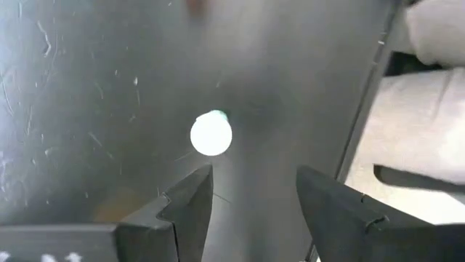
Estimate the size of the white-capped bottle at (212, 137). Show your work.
Real size ≈ 2.9 cm
Edge pixels: (203, 114), (219, 154)
Apparent size = sqrt((219 - 203)^2 + (154 - 114)^2) = 43 px
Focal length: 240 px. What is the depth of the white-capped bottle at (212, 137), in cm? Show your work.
Distance = focal length * real size / apparent size = 240 * 2.9 / 43 = 16.2 cm
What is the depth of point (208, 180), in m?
0.089
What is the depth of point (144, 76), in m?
0.206
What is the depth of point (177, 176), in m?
0.227
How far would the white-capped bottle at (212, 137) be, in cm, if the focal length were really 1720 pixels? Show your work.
Distance = focal length * real size / apparent size = 1720 * 2.9 / 43 = 116.0 cm
